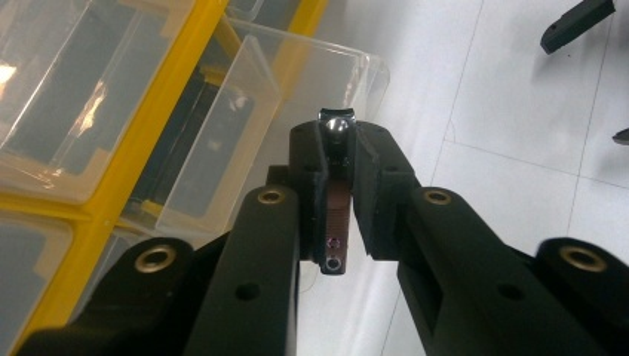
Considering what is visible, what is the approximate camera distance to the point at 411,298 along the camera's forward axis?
0.261 ft

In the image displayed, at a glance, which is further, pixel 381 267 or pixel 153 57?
pixel 381 267

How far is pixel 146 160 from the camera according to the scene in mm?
151

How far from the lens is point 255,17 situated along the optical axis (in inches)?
7.89

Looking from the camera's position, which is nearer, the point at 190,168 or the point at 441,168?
the point at 190,168

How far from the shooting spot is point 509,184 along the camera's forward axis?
22.9 cm

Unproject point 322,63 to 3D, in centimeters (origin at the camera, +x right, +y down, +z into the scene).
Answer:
(0.4, -6.5, 18.1)

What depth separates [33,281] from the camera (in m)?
0.13

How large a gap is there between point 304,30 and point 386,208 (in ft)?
0.73

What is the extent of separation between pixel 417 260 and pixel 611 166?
232 millimetres

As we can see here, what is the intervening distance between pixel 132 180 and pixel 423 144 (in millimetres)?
196

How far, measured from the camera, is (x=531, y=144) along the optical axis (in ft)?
0.77

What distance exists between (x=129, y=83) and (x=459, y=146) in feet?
0.71

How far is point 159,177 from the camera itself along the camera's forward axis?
245mm

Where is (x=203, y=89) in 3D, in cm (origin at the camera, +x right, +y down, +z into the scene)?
(-9.1, -7.3, 26.4)

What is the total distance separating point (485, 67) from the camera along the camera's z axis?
0.26m

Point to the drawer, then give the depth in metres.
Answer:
[223, 140], 0.193 metres

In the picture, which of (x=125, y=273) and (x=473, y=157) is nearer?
(x=125, y=273)
